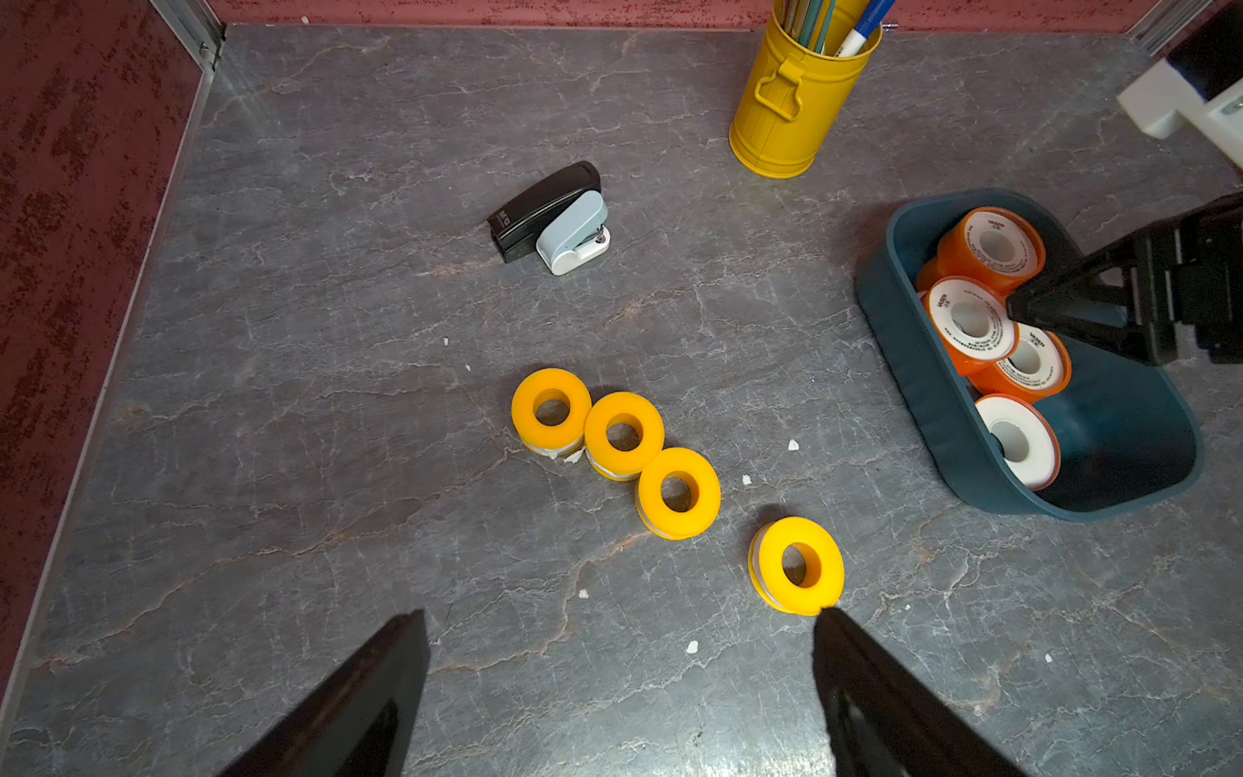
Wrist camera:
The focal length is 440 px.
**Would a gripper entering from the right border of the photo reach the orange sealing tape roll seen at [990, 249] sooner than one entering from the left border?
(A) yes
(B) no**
A

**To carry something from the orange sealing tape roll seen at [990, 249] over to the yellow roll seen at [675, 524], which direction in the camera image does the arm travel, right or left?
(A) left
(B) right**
A

